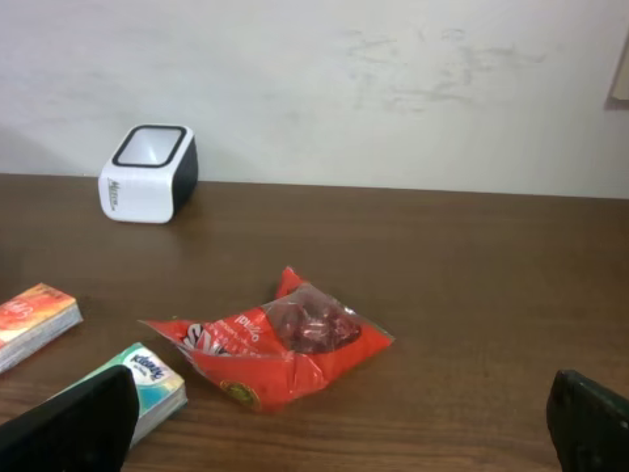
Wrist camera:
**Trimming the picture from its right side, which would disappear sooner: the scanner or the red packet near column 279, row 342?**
the red packet

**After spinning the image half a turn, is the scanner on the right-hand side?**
yes

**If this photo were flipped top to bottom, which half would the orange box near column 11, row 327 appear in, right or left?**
left

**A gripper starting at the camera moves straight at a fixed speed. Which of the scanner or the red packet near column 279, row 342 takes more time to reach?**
the scanner

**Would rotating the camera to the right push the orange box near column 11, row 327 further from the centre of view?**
yes

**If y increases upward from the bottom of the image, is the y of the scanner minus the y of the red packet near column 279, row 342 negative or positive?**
positive

